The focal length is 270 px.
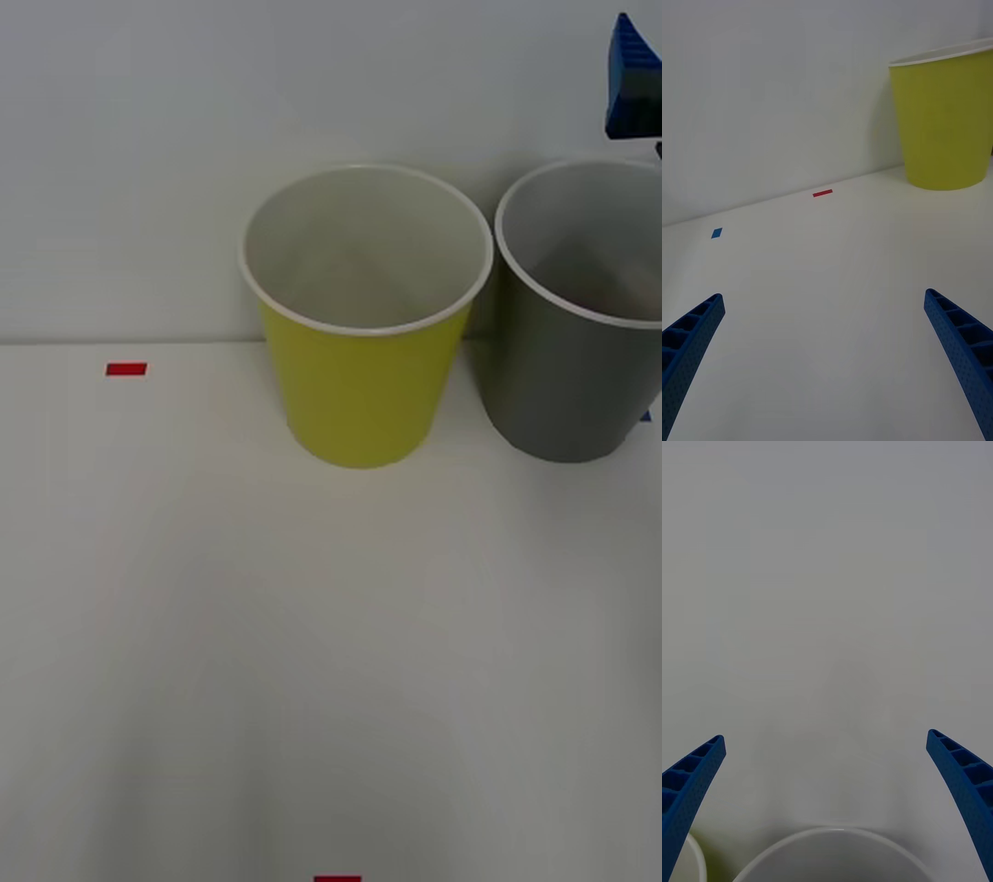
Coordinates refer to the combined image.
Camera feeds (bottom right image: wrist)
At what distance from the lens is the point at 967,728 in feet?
0.860

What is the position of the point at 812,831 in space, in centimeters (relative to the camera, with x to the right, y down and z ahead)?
(-1.3, 17.7, 28.2)

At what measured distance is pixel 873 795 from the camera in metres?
0.278

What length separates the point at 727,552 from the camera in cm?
25.8

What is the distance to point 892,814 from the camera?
283 millimetres

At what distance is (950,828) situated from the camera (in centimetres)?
28.0

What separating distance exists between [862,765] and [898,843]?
0.104 metres

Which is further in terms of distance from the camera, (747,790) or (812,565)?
(747,790)

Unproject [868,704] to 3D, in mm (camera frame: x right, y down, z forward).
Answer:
(43, 41, 266)

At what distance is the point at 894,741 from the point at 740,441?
31.8 cm

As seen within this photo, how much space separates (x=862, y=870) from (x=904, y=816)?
0.074 metres

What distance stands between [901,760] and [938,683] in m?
0.085

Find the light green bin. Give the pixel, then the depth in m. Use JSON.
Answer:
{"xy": [697, 854], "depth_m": 0.263}

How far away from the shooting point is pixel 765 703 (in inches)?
10.79

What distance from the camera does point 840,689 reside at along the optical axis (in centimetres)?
26.6

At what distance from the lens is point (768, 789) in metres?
0.288
